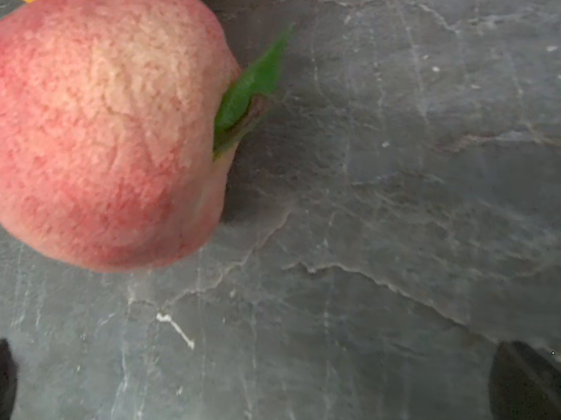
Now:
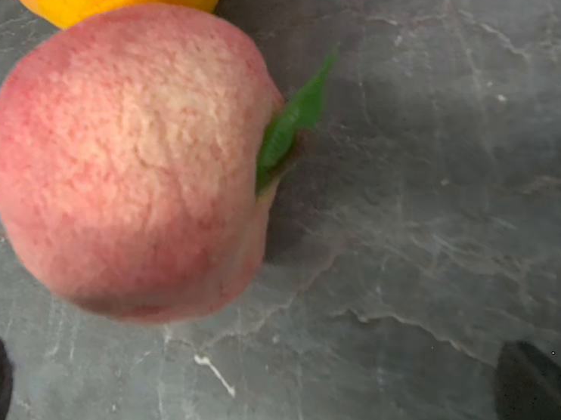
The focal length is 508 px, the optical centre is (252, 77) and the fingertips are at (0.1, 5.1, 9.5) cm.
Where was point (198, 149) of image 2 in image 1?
[160, 100]
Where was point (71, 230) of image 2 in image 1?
[42, 171]
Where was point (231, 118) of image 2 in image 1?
[191, 74]
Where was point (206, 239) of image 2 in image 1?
[166, 181]
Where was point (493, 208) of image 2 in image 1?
[426, 166]
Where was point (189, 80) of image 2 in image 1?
[153, 39]
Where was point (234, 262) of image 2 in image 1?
[193, 210]
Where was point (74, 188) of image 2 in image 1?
[46, 133]
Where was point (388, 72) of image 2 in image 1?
[337, 49]
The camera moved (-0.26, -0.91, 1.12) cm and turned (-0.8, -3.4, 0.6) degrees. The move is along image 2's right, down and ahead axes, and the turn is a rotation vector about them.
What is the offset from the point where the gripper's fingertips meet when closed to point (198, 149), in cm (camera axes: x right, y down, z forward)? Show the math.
In image 1: (160, 100)
Lens distortion: small
With the camera's turn undone = (160, 100) rotated by (0.8, 3.4, -0.6) degrees = (191, 94)
Shift in y = 94 - 149 = -55 px
Pixels from centre = 94 - 77 = 17 px
Depth = (focal length * move down - pixels from centre * move ahead) / shift = (508 * (-0.91) - 17 * 1.12) / (-55) = (-462.28 - 19.04) / (-55) = -481.32 / (-55) = 8.8 cm
Right of the camera = (x - centre x) * depth / focal length = (198 - 252) * 8.8 / 508 = -0.9 cm
Down from the camera = (y - centre y) * depth / focal length = (149 - 77) * 8.8 / 508 = 1.2 cm
Offset = (right, down, depth) - fingertips = (-0.9, 1.2, 8.8) - (0.1, 5.1, 9.5) = (-1.0, -3.9, -0.7) cm
Would the fingertips close on that exact spot? no
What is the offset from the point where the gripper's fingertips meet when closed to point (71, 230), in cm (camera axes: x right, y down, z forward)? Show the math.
In image 1: (42, 171)
Lens distortion: small
With the camera's turn undone = (42, 171) rotated by (0.8, 3.4, -0.6) degrees = (78, 164)
Shift in y = 164 - 230 = -66 px
Pixels from centre = 164 - 77 = 87 px
Depth = (focal length * move down - pixels from centre * move ahead) / shift = (508 * (-0.91) - 87 * 1.12) / (-66) = (-462.28 - 97.44) / (-66) = -559.72 / (-66) = 8.5 cm
Right of the camera ~ -3.0 cm
Down from the camera ~ 2.4 cm
Offset = (right, down, depth) - fingertips = (-3.0, 2.4, 8.5) - (0.1, 5.1, 9.5) = (-3.1, -2.7, -1.0) cm
Would the fingertips close on that exact spot? no
